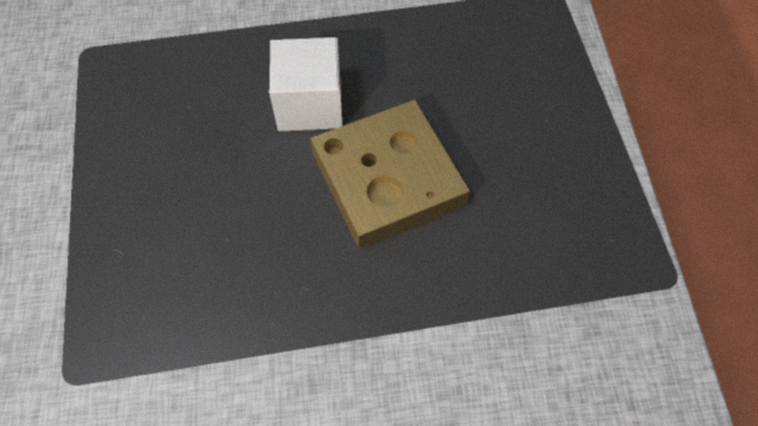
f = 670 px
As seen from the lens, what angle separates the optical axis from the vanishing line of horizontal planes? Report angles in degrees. 62
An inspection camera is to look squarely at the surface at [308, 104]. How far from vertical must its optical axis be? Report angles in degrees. 90
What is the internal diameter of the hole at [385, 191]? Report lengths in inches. 1
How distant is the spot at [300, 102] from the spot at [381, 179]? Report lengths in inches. 3
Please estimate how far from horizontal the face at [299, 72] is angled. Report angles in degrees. 0
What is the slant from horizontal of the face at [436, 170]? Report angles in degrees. 0
